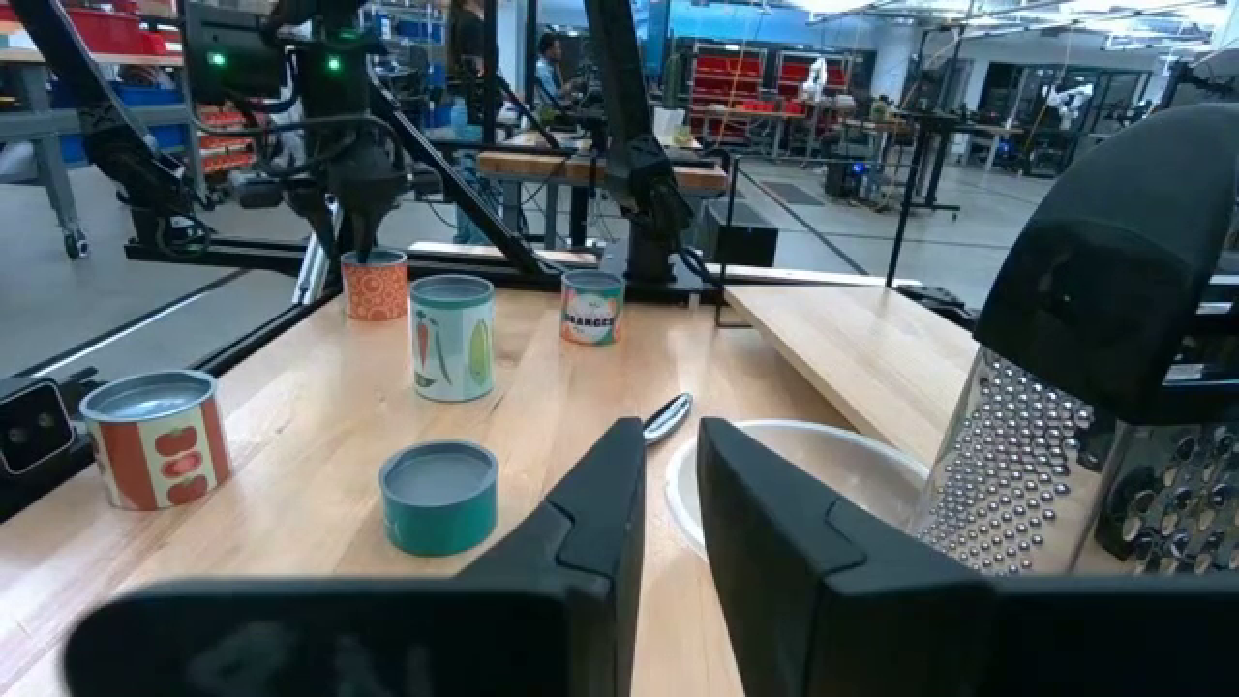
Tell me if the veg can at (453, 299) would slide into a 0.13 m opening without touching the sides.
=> Yes
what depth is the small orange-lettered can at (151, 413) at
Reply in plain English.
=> In this image, the depth of the small orange-lettered can at (151, 413) is roughly 0.342 m.
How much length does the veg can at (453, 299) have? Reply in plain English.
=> Physically, the veg can at (453, 299) is about 0.105 m in length.
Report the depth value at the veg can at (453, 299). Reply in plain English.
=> The veg can at (453, 299) lies at roughly 0.466 m from the camera.
